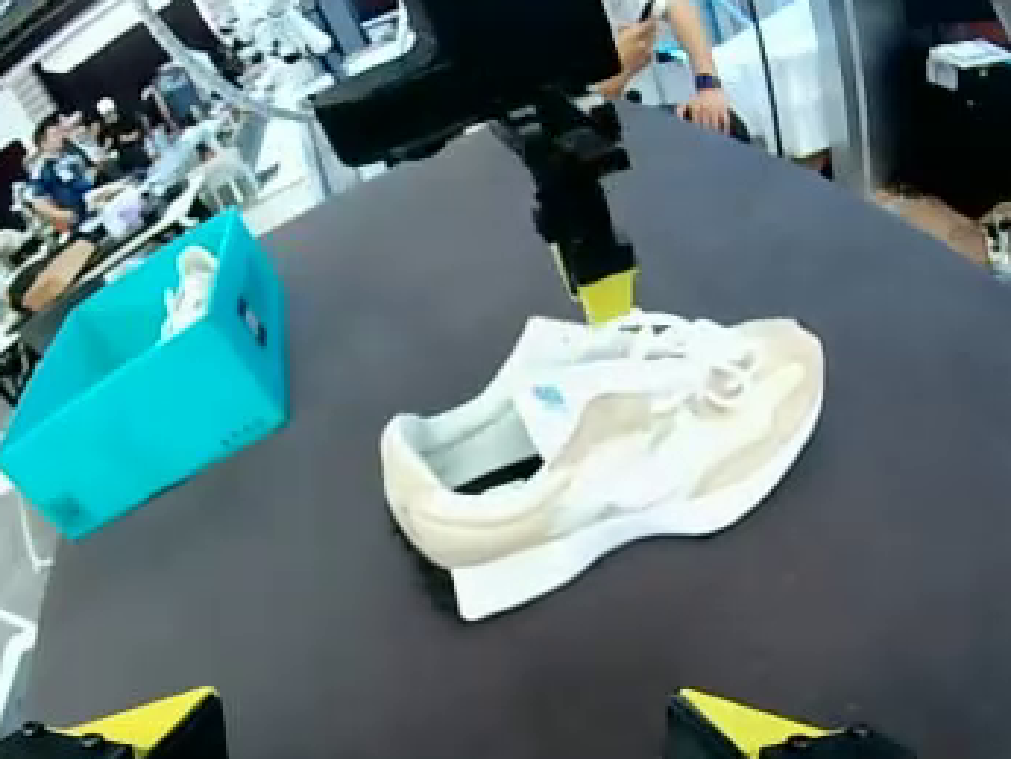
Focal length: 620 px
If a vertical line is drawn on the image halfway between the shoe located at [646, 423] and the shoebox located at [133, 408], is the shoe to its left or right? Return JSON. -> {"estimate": "right"}
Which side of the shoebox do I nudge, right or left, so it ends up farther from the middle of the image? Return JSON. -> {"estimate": "right"}
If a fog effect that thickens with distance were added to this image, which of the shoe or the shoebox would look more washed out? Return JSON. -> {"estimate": "the shoebox"}
